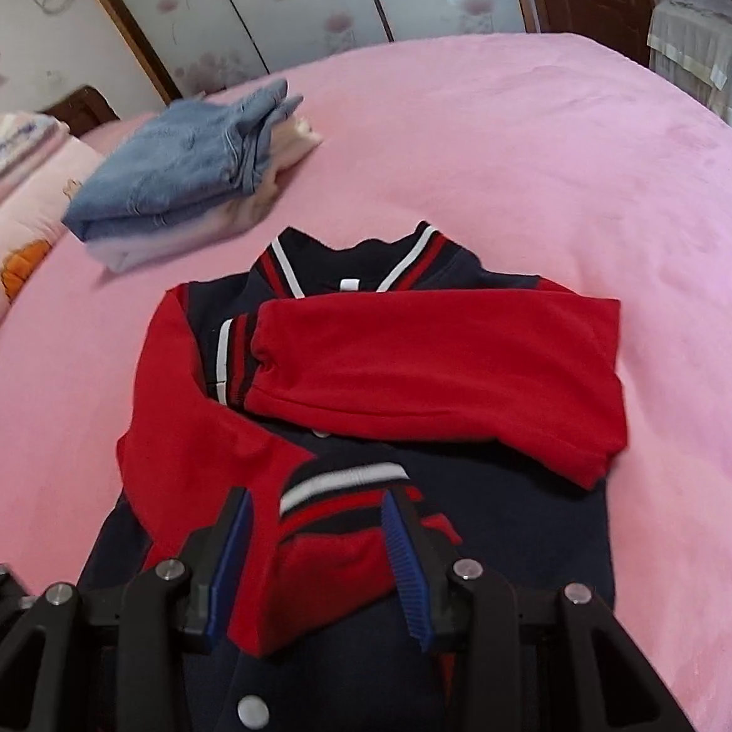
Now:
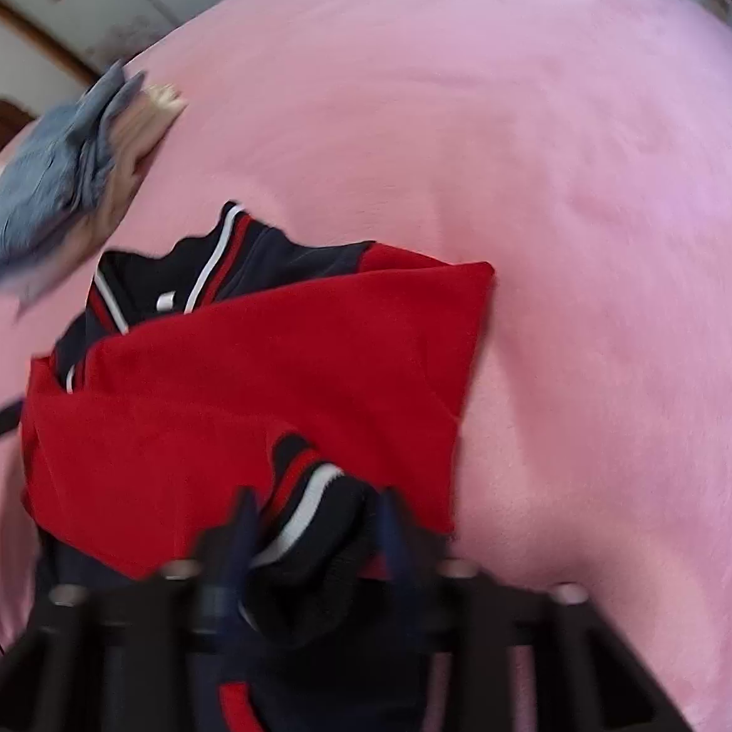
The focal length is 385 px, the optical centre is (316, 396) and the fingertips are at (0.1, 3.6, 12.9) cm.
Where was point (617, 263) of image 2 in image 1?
[687, 313]
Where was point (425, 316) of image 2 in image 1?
[589, 323]
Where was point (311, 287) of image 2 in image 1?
[510, 293]
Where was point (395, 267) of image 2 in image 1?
[565, 292]
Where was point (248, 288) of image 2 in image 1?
[448, 286]
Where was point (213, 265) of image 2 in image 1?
[409, 264]
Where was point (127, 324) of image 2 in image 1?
[304, 293]
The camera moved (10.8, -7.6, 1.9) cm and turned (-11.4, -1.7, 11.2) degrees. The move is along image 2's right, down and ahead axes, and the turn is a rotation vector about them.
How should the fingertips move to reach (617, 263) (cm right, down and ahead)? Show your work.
Same point in image 1: (687, 313)
Lens distortion: too large to triangulate
Depth ≈ 11.3 cm
Right of the camera ≈ 12.2 cm
Down from the camera ≈ -5.4 cm
Offset = (right, down, depth) − fingertips = (12.2, -5.4, 11.3) − (0.1, 3.6, 12.9) = (12.1, -9.0, -1.6) cm
Between the fingers? no
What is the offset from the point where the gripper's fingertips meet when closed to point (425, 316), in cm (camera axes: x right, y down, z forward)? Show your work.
Same point in image 1: (589, 323)
Lens distortion: too large to triangulate
Depth ≈ 13.9 cm
Right of the camera ≈ 4.1 cm
Down from the camera ≈ -3.0 cm
Offset = (right, down, depth) − fingertips = (4.1, -3.0, 13.9) − (0.1, 3.6, 12.9) = (4.0, -6.6, 1.0) cm
Between the fingers? no
